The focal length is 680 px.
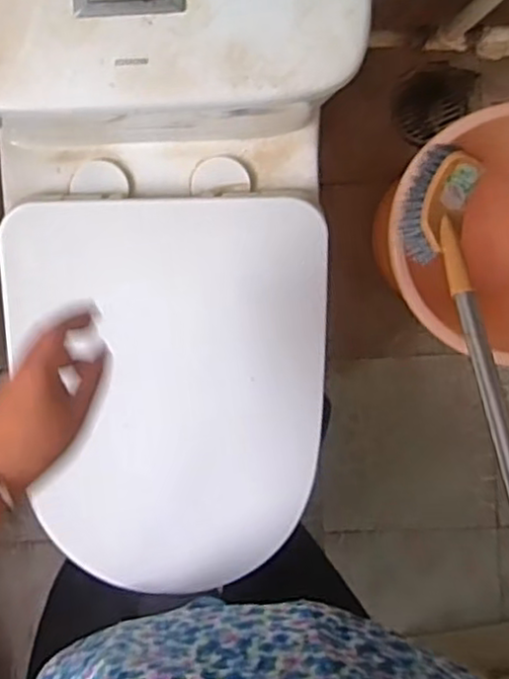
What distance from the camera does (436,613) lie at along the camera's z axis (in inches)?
48.33

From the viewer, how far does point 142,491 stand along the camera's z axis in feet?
2.616

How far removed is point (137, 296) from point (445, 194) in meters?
0.343

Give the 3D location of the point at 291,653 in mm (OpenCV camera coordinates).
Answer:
(27, 259, 619)

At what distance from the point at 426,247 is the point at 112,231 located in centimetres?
33.1

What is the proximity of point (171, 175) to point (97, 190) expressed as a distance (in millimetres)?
86

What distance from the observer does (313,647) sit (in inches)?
24.52

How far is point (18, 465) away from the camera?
401 millimetres

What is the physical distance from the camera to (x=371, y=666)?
1.996 feet

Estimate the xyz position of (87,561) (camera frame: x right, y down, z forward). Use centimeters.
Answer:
(-19.2, 24.5, 79.0)

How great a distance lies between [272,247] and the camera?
0.740 metres

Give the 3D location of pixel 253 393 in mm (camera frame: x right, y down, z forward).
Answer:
(-4, 57, 788)

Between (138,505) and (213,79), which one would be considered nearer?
(213,79)

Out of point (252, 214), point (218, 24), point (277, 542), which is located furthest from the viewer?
point (277, 542)

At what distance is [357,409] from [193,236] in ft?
1.899

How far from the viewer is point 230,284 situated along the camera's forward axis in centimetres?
75.9

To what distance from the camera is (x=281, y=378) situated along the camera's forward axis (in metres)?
0.780

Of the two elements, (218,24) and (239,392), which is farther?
(239,392)

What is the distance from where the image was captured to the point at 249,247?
745 mm

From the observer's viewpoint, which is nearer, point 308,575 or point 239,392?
point 239,392

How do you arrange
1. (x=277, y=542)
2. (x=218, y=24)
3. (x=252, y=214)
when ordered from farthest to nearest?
1. (x=277, y=542)
2. (x=252, y=214)
3. (x=218, y=24)

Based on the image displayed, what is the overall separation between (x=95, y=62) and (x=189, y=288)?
31.6 centimetres

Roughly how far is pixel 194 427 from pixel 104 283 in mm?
196
